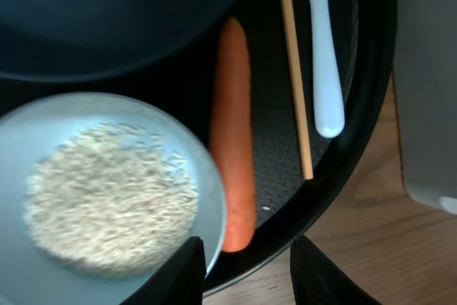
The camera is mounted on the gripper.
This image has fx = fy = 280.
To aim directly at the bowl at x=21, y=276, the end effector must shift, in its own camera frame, down.
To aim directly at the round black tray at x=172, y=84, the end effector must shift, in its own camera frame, up.
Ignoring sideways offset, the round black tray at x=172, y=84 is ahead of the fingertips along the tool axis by 103 mm.
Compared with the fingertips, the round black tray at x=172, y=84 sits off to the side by 47 mm to the left.
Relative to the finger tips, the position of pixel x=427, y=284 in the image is lower.
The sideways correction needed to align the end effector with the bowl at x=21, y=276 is 120 mm to the left.
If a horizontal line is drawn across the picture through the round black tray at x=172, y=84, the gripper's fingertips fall below it.
